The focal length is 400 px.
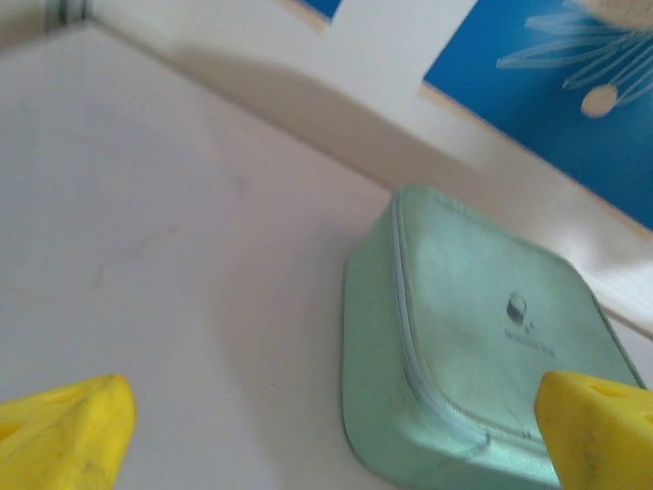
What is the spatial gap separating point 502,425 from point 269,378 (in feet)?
0.499

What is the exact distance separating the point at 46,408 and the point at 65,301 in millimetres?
207

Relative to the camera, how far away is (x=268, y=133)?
0.494 metres

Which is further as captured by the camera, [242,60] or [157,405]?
[242,60]

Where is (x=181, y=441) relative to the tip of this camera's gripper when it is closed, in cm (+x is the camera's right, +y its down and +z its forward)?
(-8.6, 8.0, 13.6)

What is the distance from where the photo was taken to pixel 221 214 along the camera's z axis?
0.364 m

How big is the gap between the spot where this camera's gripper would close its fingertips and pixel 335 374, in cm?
22.9

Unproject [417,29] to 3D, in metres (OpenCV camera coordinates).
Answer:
(0.102, -0.241, 0.450)

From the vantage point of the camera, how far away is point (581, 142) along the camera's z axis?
1.652ft

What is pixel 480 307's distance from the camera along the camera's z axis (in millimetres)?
306

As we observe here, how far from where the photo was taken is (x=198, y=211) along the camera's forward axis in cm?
35.3

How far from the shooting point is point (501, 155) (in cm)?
52.7

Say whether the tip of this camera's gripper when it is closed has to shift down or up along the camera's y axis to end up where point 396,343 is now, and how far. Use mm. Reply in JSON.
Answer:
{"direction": "down", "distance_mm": 29}

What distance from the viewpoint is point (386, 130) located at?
527mm

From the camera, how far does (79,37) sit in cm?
43.0

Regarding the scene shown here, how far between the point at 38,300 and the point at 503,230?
0.394 m

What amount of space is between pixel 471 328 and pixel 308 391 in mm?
126

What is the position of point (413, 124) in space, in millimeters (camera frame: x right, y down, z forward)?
(111, -153, 517)

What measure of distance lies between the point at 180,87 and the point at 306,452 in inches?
16.10

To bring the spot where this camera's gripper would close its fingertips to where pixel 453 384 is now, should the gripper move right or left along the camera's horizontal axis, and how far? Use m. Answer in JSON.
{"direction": "right", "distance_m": 0.073}

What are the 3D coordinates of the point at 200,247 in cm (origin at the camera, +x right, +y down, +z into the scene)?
(-10.4, 0.4, 32.8)

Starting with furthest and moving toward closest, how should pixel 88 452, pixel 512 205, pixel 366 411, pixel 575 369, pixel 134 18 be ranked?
pixel 512 205
pixel 134 18
pixel 575 369
pixel 366 411
pixel 88 452

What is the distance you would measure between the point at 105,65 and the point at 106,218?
219mm

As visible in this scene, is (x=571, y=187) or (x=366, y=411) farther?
(x=571, y=187)

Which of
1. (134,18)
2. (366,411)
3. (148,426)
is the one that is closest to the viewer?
(148,426)

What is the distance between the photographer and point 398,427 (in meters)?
0.241
